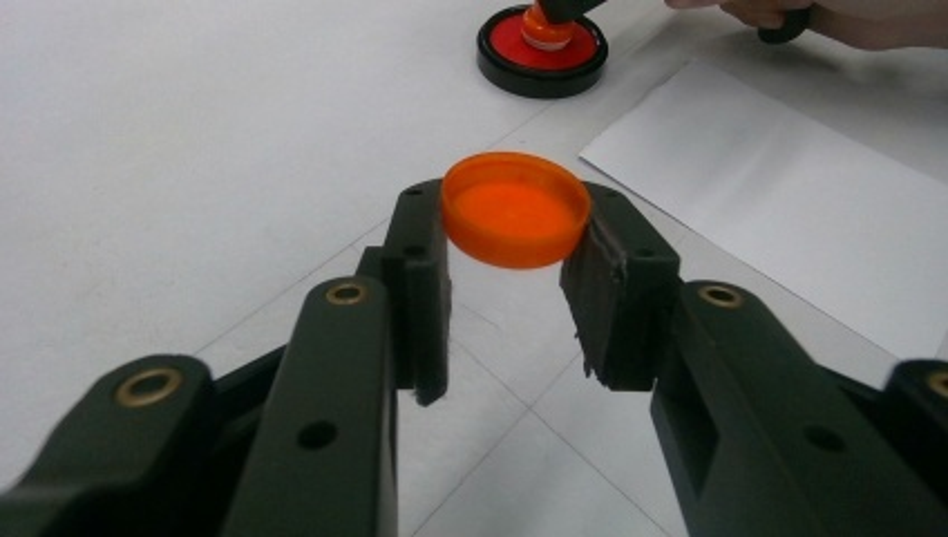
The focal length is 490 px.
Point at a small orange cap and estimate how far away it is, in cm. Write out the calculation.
Location: (515, 202)
Endpoints: (443, 210), (589, 210)
Span in the image = 589 - 443 = 146 px
Real span ~ 3.1 cm
Distance = focal length * real span / span in the image = 490 * 3.1 / 146 = 10.4 cm
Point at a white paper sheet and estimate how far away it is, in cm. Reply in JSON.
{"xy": [828, 215], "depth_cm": 20.7}
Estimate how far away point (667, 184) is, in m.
0.214
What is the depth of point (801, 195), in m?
0.213
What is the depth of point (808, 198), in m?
0.213
